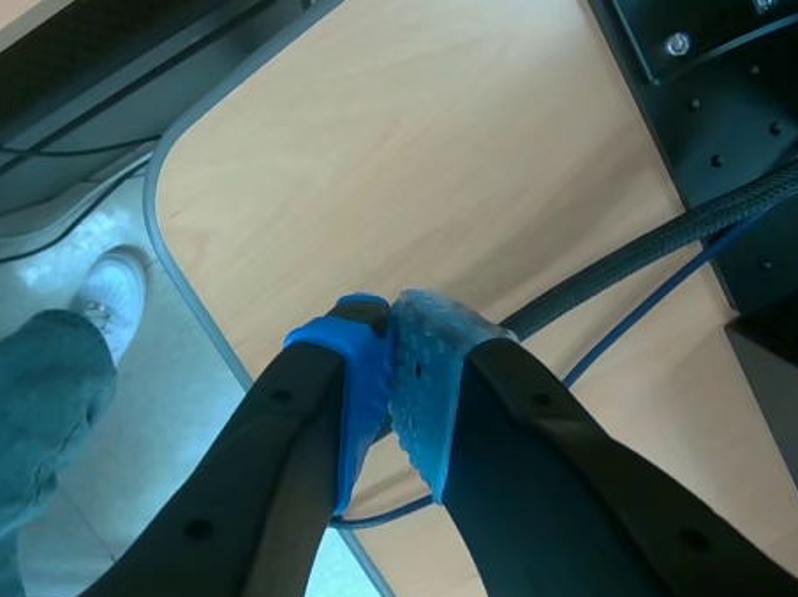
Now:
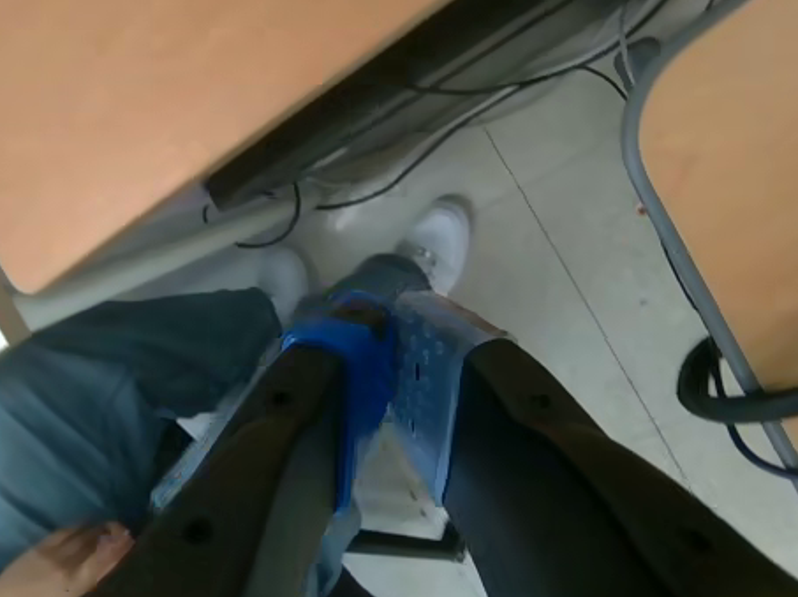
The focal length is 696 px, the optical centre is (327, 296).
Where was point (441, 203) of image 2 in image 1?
[112, 255]
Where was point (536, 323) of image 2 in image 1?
[218, 368]
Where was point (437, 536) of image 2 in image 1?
hidden
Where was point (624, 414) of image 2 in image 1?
hidden
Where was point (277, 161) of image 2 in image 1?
out of view
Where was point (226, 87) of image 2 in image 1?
out of view
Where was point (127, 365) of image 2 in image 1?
out of view
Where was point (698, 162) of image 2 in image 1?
[216, 237]
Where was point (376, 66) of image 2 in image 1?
out of view
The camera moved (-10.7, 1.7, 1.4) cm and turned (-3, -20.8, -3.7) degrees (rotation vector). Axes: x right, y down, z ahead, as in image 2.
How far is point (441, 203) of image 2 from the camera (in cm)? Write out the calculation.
In image 1: (112, 255)
Lens distortion: small
Without the rotation = (112, 255) rotated by (3, 20.8, 3.7) degrees = (375, 215)
Shift in x = 375 - 441 = -66 px
Pixels from centre = 375 - 327 = 48 px
Depth = (focal length * move right - pixels from centre * move ahead) / shift = (696 * (-10.7) - 48 * 1.4) / (-66) = (-7447.2 - 67.2) / (-66) = -7514.4 / (-66) = 113.9 cm
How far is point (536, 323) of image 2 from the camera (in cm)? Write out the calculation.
In image 1: (218, 368)
Lens distortion: small
Without the rotation = (218, 368) rotated by (3, 20.8, 3.7) degrees = (470, 332)
Shift in x = 470 - 536 = -66 px
Pixels from centre = 470 - 327 = 143 px
Depth = (focal length * move right - pixels from centre * move ahead) / shift = (696 * (-10.7) - 143 * 1.4) / (-66) = (-7447.2 - 200.2) / (-66) = -7647.4 / (-66) = 115.9 cm
